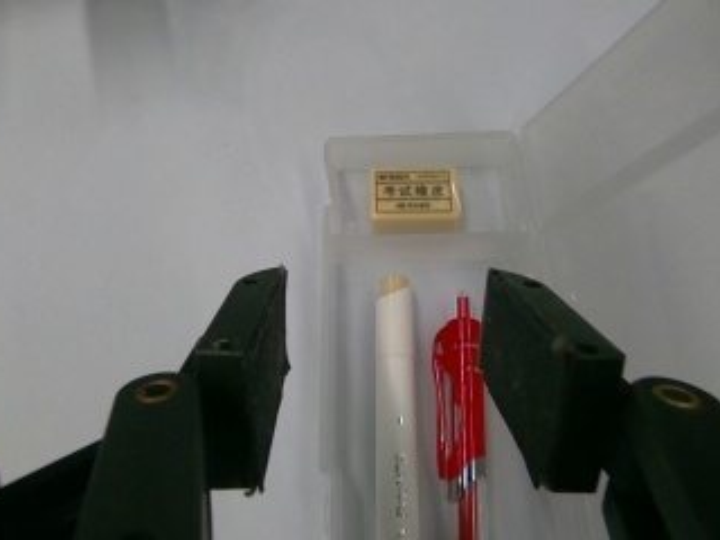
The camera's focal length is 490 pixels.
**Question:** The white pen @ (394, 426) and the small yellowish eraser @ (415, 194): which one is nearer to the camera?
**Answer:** white pen

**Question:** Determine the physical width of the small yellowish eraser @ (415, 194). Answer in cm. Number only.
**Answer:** 3.2

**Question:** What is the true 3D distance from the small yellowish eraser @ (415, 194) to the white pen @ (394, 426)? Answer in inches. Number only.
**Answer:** 3.2

